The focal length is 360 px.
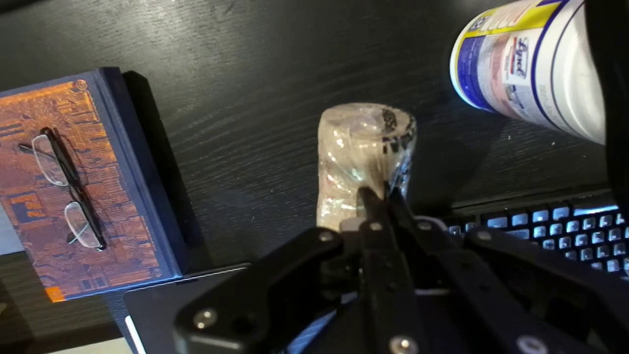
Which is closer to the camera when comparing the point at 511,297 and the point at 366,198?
the point at 511,297

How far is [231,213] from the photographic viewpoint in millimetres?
439

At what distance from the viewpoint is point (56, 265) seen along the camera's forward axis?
400 mm

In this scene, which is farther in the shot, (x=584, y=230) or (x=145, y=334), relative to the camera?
(x=145, y=334)

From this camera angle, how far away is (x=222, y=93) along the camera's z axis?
1.302 feet

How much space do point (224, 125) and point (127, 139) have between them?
0.325 ft

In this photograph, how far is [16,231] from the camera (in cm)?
38.9

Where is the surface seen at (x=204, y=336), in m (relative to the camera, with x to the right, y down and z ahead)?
(-0.025, 0.035, 0.080)

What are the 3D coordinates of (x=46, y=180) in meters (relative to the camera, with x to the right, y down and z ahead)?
(-0.276, 0.003, 0.370)

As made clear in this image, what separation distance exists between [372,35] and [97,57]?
0.965 feet

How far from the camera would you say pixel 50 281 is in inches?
16.00

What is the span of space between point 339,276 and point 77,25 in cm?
40.8

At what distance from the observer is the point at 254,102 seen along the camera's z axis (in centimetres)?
40.0

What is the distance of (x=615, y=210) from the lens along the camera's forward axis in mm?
412

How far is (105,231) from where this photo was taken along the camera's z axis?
0.39m

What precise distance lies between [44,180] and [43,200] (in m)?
0.02

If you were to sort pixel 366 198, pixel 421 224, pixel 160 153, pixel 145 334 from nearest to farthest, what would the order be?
pixel 421 224 → pixel 366 198 → pixel 160 153 → pixel 145 334

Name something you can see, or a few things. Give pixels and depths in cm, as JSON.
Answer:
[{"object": "keyboard", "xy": [555, 231], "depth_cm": 41.7}, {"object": "Lysol canister", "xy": [526, 68], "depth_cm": 25.2}, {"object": "beige roll", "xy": [360, 142], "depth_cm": 16.3}, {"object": "book", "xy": [111, 192], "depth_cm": 37.5}]
